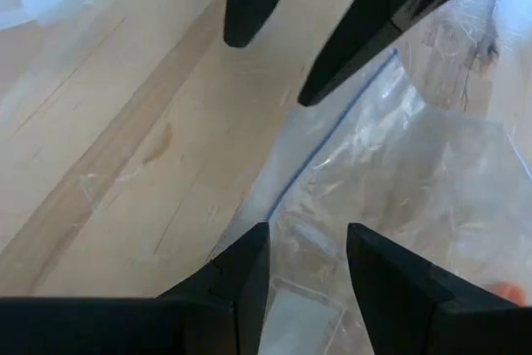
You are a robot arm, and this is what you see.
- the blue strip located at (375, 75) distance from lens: 15 cm
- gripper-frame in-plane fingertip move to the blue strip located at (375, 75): right: 4 cm, up: 5 cm
